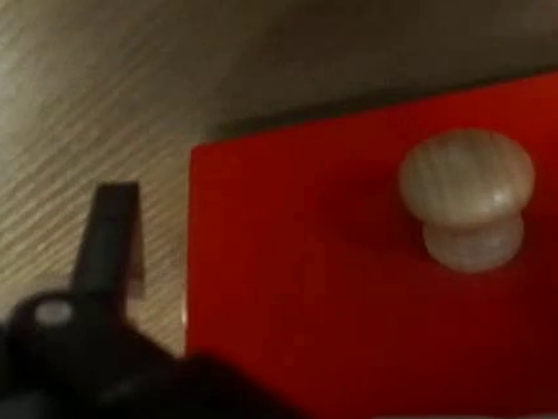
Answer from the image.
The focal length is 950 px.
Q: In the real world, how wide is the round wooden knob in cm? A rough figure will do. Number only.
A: 2
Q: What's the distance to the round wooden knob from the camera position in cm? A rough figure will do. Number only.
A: 17
